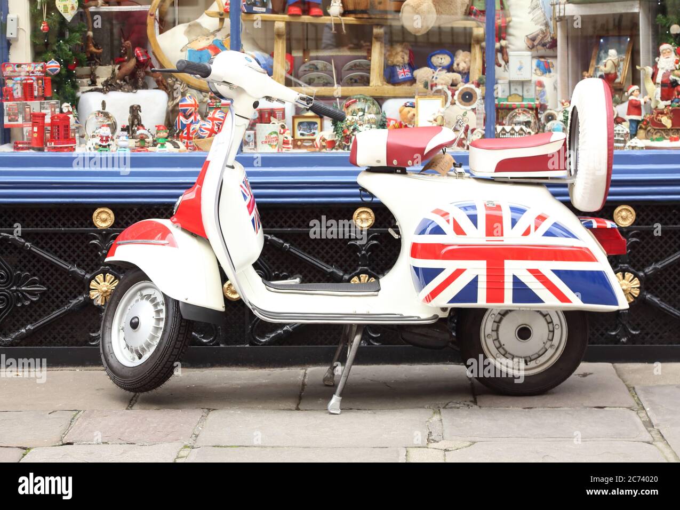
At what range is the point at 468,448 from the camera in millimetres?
4310

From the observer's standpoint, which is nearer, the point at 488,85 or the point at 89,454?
the point at 89,454

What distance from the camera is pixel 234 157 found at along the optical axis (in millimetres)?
4890

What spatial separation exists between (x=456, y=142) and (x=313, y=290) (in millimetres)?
1494

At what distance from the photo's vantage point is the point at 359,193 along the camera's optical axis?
18.0 ft

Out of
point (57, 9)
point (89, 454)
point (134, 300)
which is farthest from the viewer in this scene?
point (57, 9)

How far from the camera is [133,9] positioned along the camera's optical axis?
6002mm

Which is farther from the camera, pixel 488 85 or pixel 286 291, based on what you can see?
pixel 488 85

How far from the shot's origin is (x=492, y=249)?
4.65 meters

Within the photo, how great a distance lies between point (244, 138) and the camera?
594 centimetres

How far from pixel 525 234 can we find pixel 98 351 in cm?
258

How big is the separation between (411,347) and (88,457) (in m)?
2.09

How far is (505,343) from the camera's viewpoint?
499cm

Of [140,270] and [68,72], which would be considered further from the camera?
[68,72]

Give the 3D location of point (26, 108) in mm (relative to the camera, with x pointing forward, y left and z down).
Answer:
(6024, 1852, -869)

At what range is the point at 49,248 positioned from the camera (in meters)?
5.74

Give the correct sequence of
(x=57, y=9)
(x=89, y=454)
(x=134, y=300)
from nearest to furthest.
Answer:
(x=89, y=454), (x=134, y=300), (x=57, y=9)

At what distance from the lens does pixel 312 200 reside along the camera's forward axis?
5.56 metres

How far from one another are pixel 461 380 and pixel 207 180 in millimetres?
1758

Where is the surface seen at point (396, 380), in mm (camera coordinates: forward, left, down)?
(5462, -303, 673)

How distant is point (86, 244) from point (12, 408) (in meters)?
1.09

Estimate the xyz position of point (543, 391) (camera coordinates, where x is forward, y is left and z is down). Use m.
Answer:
(5.04, -1.01, 0.67)
